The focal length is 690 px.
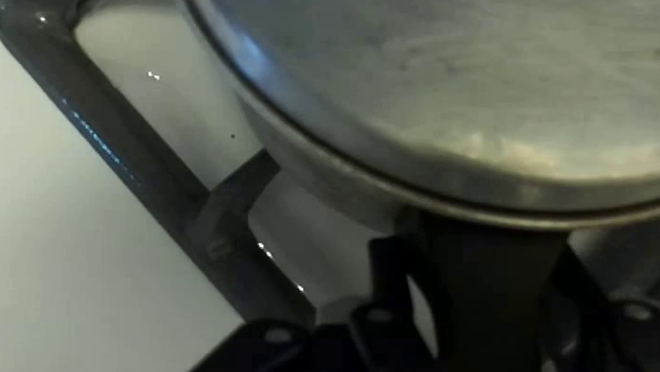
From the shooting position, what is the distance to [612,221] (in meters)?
0.136

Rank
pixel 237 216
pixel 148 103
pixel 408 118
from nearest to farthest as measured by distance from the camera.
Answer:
pixel 408 118, pixel 237 216, pixel 148 103

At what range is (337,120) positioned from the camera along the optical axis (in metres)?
0.133

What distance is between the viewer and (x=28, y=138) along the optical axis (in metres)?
0.233

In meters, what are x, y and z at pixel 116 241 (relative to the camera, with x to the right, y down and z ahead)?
(-0.069, 0.018, 0.224)

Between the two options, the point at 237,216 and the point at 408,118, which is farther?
the point at 237,216

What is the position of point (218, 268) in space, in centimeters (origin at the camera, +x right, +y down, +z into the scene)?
(-3.5, 2.6, 21.8)

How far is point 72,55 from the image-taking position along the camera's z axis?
0.786ft

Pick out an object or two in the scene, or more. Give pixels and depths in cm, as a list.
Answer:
- lid [511, 44]: 13.7 cm
- saucepan handle [499, 327]: 13.3 cm

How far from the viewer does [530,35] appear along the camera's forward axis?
13.8 cm

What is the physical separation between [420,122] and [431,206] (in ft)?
0.055

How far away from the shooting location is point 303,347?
0.116 meters

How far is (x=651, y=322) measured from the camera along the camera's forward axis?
12.2 cm

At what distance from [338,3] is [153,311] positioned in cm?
12.4

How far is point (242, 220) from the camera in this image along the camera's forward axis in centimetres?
21.8

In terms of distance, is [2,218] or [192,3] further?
[2,218]

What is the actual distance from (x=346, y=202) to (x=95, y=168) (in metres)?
0.109
